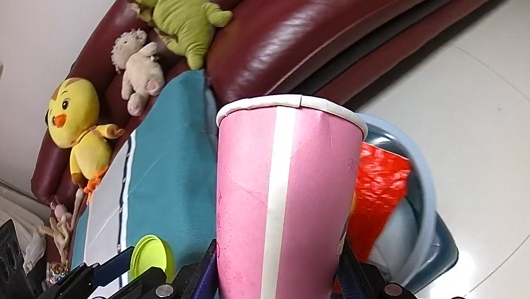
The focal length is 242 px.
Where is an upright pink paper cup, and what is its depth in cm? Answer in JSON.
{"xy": [283, 214], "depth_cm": 8.0}
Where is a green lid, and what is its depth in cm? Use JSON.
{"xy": [152, 255], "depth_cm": 18.2}
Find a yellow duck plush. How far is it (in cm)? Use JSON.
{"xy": [81, 131], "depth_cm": 77.6}
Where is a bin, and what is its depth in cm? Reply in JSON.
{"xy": [424, 206], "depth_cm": 18.8}
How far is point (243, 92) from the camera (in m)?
0.530
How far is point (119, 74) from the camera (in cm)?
85.2
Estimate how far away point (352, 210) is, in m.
0.255
